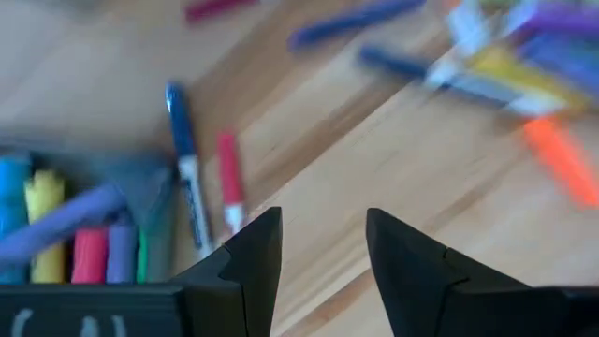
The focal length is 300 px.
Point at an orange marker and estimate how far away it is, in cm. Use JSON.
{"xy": [554, 145], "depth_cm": 20.4}
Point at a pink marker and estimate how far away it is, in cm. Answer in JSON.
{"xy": [90, 251], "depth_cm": 17.4}
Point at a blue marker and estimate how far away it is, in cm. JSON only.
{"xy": [175, 94], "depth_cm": 18.7}
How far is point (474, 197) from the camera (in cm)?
21.6
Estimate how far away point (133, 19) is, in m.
0.177
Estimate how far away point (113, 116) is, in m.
0.188
